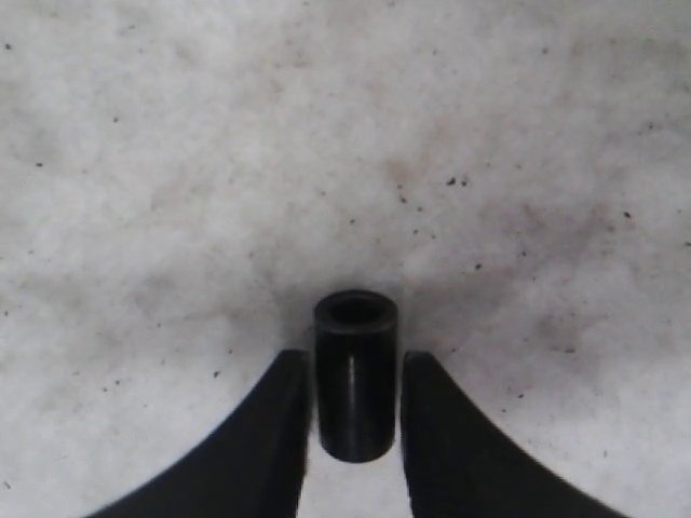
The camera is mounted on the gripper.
the short black cylindrical sleeve @ 356,371 longest dimension:
4 centimeters
depth of the white padded bench cover @ 162,161:
11 centimeters
